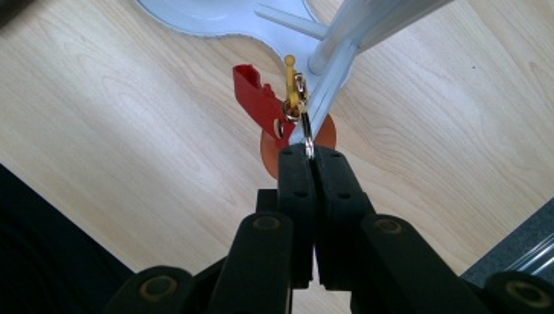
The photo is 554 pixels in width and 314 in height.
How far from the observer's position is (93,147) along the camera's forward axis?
1.074 ft

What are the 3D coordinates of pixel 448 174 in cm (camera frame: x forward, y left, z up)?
(32.5, -17.0, -1.7)

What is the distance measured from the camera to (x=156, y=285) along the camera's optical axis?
0.189 ft

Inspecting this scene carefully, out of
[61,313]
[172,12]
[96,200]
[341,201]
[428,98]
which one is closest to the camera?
[341,201]

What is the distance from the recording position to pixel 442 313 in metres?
0.047

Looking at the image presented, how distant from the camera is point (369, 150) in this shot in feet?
1.056

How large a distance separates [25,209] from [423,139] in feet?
1.430

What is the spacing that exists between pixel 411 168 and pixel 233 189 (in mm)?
178

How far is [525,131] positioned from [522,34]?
3.57 inches

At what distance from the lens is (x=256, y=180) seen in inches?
13.01

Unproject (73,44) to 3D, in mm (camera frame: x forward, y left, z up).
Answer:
(309, 189, 104)

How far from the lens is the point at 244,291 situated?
0.176 feet

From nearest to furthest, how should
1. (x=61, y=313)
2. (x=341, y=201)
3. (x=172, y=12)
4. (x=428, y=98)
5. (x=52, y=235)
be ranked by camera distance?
(x=341, y=201), (x=172, y=12), (x=428, y=98), (x=52, y=235), (x=61, y=313)

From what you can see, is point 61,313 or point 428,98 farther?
point 61,313

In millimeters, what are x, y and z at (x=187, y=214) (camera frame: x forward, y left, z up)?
(339, 91, -58)

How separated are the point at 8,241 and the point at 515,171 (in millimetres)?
556

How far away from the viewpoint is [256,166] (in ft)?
1.075

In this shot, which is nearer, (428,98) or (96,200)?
(428,98)

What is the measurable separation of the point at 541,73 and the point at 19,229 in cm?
57.0

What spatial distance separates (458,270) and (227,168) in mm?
266

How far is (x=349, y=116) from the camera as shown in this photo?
1.037 ft

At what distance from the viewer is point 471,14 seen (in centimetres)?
29.6
